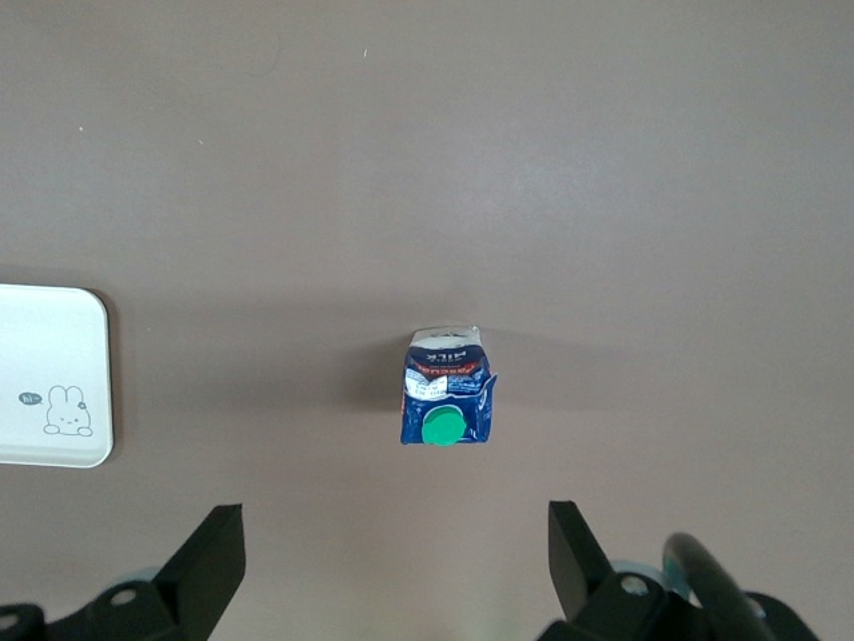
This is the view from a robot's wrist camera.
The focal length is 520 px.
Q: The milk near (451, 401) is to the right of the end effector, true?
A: yes
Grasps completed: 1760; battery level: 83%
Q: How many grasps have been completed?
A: 1760 grasps
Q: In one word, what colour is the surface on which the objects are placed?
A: Beige
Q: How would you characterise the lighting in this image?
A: The lighting is soft and somewhat dim, with faint shadows around the objects.
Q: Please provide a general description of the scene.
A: A small, mostly blue carton with a green cap is near the centre of a plain greyish-beige surface. Part of a white object with rounded corners and a rabbit drawing is visible at the left edge. Two black gripper fingers extend into view from the bottom.
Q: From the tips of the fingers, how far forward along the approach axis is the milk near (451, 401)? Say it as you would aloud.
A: two hundred thirty-eight millimetres
